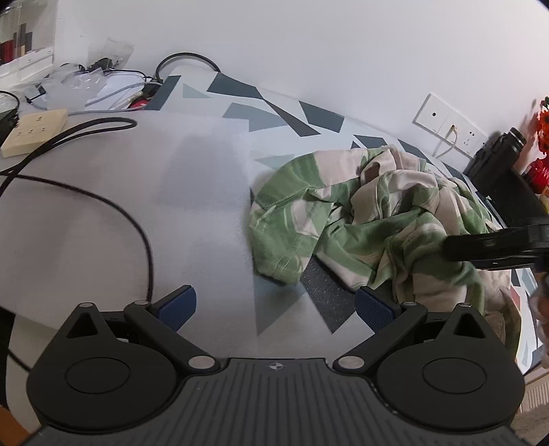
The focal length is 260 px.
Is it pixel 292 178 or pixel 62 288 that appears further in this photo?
pixel 292 178

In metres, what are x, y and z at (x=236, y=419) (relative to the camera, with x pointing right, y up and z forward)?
(-0.008, -0.040, 0.041)

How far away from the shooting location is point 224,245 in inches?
8.34

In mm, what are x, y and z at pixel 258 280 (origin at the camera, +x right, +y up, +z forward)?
(-13, -43, 200)

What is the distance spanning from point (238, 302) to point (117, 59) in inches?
21.52

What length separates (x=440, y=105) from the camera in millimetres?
490

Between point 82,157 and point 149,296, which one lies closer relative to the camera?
point 149,296

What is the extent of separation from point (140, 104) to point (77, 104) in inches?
4.66

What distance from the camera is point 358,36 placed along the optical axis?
1.286ft

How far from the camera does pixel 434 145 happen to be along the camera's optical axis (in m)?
0.579

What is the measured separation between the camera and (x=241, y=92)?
0.440m

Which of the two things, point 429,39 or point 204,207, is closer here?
point 204,207

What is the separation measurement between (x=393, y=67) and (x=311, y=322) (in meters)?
0.546

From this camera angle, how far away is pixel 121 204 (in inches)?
7.99

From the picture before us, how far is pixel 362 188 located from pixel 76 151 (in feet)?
1.063

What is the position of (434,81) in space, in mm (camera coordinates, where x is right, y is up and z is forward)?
(384, 346, 447)

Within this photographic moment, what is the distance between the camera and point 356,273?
8.47 inches

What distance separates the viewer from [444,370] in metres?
0.048

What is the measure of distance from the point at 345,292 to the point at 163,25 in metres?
0.556

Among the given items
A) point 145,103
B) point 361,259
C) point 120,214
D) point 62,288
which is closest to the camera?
point 62,288

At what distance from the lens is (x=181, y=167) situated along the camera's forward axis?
0.260 meters

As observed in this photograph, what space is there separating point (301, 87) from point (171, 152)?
0.349 m

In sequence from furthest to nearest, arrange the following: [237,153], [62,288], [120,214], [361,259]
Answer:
[237,153], [361,259], [120,214], [62,288]
